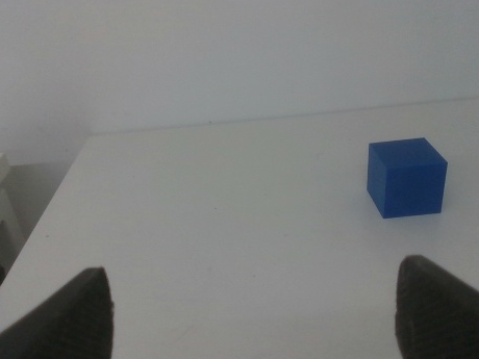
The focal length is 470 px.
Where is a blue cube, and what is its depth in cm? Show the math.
Pixel: (405, 161)
Edges: (404, 139), (411, 215)
Apparent size = sqrt((411 - 404)^2 + (215 - 139)^2) = 76 px
Actual size ≈ 6.6 cm
Distance = focal length * actual size / apparent size = 470 * 6.6 / 76 = 40.8 cm
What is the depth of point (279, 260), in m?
0.37
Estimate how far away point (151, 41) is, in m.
0.57
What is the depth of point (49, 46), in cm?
57.8
